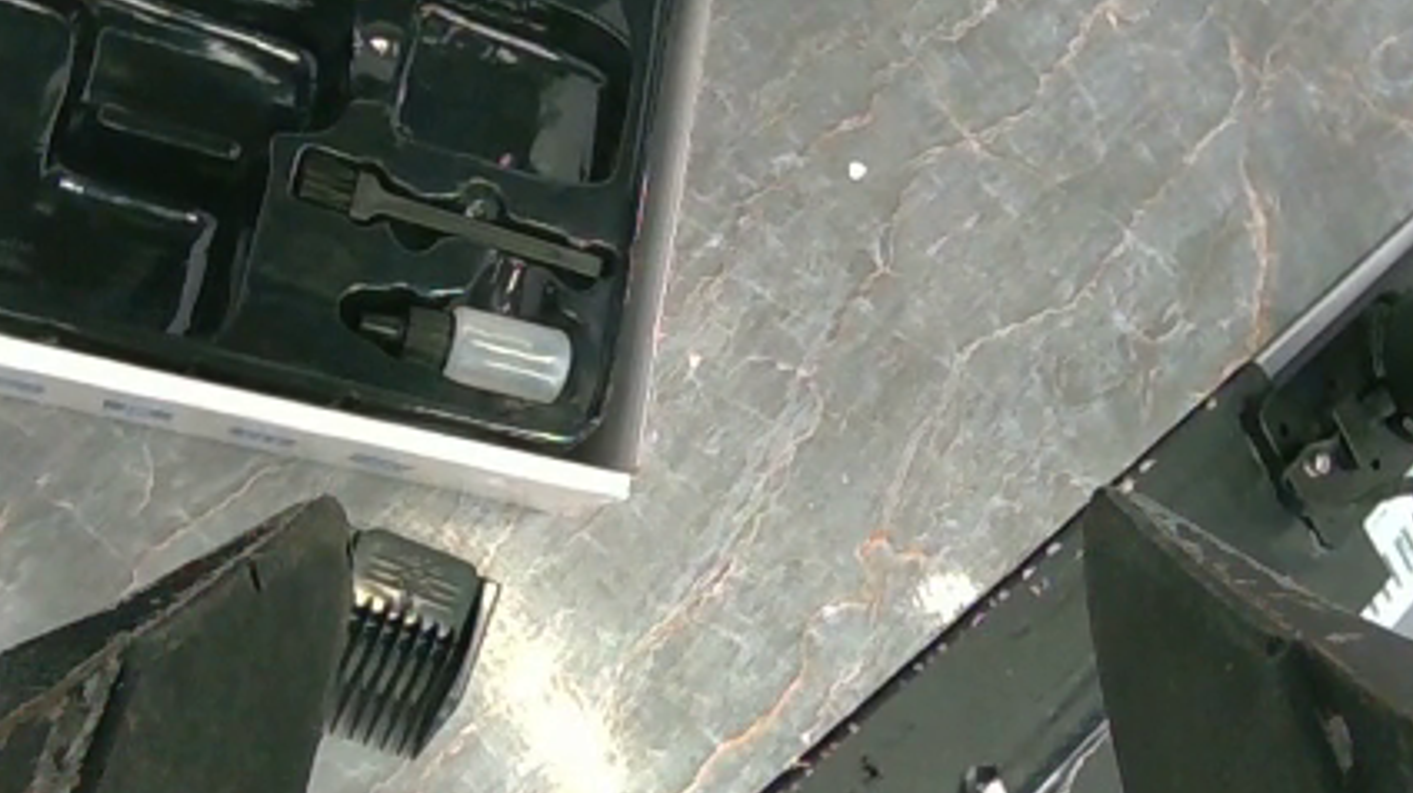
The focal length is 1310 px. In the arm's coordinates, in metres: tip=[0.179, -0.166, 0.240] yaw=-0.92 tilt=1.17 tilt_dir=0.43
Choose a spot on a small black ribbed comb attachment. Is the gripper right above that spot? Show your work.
Small black ribbed comb attachment: pixel (411, 638)
Spot straight below the gripper: (329, 600)
Offset right in the picture ≈ 0.020 m
Offset up in the picture ≈ -0.010 m
Picture right, in the arm's axes = (cos(yaw), sin(yaw)) = (cos(-0.92), sin(-0.92)) = (0.606, -0.796)
Picture up, in the arm's axes = (-sin(yaw), cos(yaw)) = (0.796, 0.606)
Move = offset right × picture right + offset up × picture up = 0.020 × (0.606, -0.796) + (-0.010) × (0.796, 0.606) = (0.004, -0.022) m
New position = tip + move = (0.179, -0.166) + (0.004, -0.022) = (0.183, -0.188) m
Distance to move = √(0.004² + (-0.022)²) = 0.022 m
Lined up (within 0.02 m)? 0.022 ≥ 0.02, so no
